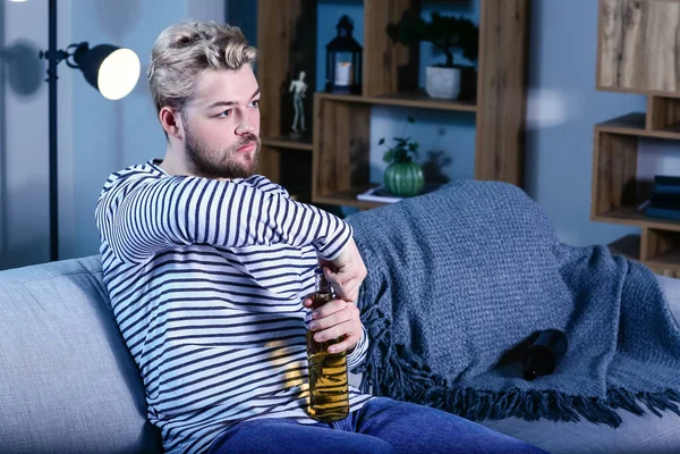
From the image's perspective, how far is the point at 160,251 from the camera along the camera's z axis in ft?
5.18

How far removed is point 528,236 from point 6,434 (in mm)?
1253

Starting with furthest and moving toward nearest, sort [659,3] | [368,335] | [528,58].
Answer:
[528,58], [659,3], [368,335]

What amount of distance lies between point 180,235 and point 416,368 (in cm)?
82

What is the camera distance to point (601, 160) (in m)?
3.20

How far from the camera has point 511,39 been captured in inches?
134

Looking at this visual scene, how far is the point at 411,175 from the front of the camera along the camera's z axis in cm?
355

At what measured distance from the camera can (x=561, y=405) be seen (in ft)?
6.77

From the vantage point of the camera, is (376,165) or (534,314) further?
(376,165)

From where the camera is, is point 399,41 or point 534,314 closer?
point 534,314

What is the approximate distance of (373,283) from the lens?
6.94ft

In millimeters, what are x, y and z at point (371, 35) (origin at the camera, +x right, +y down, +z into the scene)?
(100, -614, 3473)

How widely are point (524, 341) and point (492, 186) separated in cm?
38

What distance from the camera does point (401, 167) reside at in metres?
3.56

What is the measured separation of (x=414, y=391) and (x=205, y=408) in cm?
65

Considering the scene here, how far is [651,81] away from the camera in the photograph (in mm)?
3021

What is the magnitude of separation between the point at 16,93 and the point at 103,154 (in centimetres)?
41

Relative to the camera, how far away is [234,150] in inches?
64.8

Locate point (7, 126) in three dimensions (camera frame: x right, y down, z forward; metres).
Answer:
(-1.10, -0.33, 3.58)

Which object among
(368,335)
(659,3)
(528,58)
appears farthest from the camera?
(528,58)

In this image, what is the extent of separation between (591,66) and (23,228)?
1.97m

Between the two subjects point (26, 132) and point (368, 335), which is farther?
point (26, 132)

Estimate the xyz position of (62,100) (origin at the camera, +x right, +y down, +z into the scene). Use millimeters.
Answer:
(-990, -451, 3861)
